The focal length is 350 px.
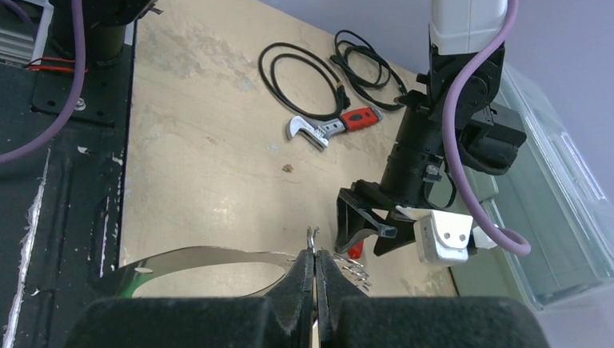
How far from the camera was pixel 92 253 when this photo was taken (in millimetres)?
306

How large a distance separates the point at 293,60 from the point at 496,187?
39.9 cm

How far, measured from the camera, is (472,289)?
1.735 ft

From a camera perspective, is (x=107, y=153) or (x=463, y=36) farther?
(x=107, y=153)

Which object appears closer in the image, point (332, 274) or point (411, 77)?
point (332, 274)

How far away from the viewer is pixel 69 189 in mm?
322

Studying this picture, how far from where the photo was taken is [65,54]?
37.3 cm

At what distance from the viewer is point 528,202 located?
0.490 m

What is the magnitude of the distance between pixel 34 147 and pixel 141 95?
0.470ft

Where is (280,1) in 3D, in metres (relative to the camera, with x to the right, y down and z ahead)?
(-0.052, -0.339, 0.686)

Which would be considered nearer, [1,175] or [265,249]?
[1,175]

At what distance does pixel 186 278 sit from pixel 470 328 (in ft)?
1.141

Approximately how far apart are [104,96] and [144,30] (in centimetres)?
14.2

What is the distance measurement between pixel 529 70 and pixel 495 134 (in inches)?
20.77

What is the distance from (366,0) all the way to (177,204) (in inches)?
23.25

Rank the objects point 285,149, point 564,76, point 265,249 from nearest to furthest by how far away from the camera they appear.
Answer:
1. point 265,249
2. point 285,149
3. point 564,76

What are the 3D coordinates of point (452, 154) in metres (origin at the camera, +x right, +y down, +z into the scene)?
(0.123, -0.017, 0.288)

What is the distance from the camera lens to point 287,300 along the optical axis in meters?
0.083

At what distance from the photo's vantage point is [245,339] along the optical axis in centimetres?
3.8

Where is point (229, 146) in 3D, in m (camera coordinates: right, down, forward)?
(-0.099, -0.035, 0.451)

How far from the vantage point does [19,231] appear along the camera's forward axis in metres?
0.284

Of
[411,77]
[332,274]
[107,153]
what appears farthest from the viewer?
[411,77]

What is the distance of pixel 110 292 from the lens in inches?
11.75
